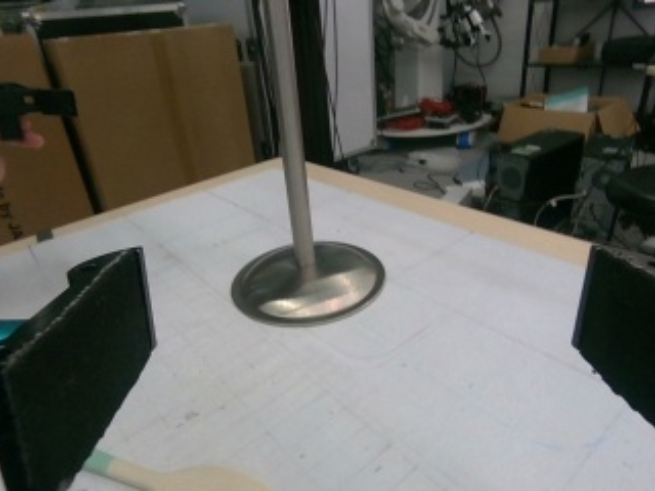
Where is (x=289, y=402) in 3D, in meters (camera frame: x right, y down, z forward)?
(-0.025, 0.104, 0.294)

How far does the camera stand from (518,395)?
0.284 meters

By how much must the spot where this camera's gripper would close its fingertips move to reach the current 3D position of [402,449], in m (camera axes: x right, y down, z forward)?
(0.037, 0.111, 0.144)

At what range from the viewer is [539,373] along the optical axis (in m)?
0.300

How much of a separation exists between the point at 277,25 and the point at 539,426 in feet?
1.065

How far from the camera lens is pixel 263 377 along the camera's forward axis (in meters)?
0.317

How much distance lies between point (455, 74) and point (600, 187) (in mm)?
2264

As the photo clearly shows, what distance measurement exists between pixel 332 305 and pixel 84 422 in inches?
12.30

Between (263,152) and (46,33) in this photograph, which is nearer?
(46,33)

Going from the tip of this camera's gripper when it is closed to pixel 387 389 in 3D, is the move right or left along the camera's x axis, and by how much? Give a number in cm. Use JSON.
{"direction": "right", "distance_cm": 3.4}

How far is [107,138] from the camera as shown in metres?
1.775

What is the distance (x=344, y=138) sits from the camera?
277.6cm

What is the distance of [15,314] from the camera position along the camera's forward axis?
1.393 feet

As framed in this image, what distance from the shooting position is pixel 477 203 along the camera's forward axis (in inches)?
79.12

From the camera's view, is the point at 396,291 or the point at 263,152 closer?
the point at 396,291

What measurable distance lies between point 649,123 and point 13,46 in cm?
311.9

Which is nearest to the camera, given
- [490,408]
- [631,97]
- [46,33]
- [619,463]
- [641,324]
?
[641,324]

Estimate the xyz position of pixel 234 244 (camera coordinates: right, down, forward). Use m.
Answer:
(-0.109, -0.001, 0.517)

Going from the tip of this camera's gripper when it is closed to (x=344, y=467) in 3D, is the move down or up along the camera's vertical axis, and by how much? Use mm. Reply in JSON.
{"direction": "down", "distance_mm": 118}

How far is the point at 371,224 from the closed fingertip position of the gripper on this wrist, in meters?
0.424

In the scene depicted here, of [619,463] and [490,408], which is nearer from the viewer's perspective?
[619,463]

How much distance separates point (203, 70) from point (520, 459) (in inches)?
81.28

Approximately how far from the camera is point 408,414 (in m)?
0.278

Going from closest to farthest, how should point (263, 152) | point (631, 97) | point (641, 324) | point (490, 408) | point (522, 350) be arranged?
point (641, 324) < point (490, 408) < point (522, 350) < point (263, 152) < point (631, 97)

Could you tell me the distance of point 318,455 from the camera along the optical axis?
0.257 m

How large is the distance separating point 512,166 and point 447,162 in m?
1.120

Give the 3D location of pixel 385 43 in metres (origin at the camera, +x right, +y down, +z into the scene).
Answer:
(0.404, -1.405, 3.102)
